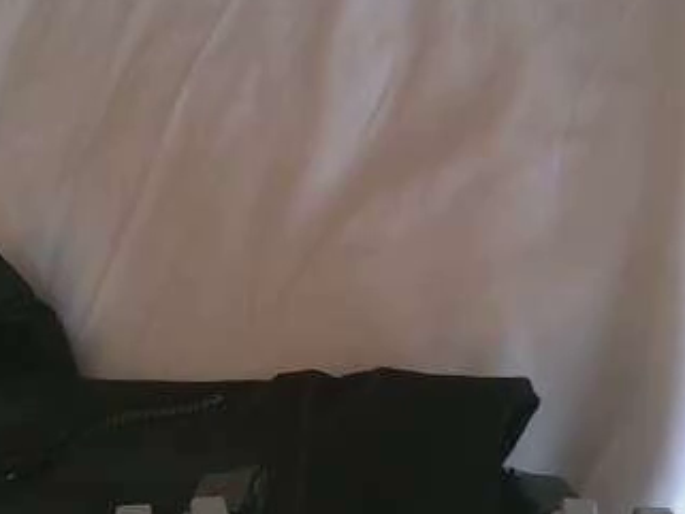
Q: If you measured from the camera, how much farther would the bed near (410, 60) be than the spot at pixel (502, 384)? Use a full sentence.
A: The offset in depth of the bed near (410, 60) relative to the spot at pixel (502, 384) is 3.0 inches.
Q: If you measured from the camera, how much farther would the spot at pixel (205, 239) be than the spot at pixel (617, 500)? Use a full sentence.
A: The offset in depth of the spot at pixel (205, 239) relative to the spot at pixel (617, 500) is 5.5 inches.
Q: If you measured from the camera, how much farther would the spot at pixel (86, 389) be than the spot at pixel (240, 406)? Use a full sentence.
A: The offset in depth of the spot at pixel (86, 389) relative to the spot at pixel (240, 406) is 1.9 inches.
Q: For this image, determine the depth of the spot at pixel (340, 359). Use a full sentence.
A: From where the picture was taken, the spot at pixel (340, 359) is about 11.1 inches away.
